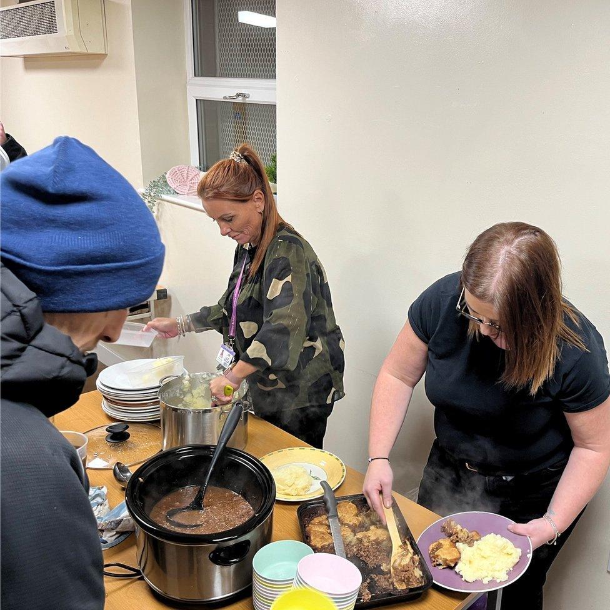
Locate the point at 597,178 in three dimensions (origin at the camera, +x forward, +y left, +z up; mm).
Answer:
(1664, -865, 374)

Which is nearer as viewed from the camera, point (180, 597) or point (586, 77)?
point (180, 597)

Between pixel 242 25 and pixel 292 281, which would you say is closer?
pixel 292 281

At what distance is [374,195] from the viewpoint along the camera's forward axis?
231 centimetres

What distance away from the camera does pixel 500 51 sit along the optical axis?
182cm

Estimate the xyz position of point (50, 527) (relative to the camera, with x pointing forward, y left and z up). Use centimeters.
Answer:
(67, 30, -26)

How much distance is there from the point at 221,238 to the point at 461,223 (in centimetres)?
164

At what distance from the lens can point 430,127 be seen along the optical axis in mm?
2055

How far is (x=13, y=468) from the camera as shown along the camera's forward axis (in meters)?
0.63

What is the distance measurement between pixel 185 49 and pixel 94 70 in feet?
2.40

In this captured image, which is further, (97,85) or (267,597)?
(97,85)

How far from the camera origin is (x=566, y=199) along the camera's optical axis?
1.74 m

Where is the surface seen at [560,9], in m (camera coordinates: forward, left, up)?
(1.66, -0.76, 0.87)

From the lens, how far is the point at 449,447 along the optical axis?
1646 mm

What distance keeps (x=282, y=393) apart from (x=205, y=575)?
0.95 metres

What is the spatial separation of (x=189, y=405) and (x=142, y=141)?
8.13 feet

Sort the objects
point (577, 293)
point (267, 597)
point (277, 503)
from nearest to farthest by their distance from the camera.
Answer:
point (267, 597) < point (277, 503) < point (577, 293)

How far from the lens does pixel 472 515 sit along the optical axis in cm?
137

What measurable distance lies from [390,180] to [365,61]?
48 cm

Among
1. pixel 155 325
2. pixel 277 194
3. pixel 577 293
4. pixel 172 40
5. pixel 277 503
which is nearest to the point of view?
pixel 277 503

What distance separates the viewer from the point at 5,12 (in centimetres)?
424

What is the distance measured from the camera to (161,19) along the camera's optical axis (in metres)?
3.53

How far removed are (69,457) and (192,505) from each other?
612 mm
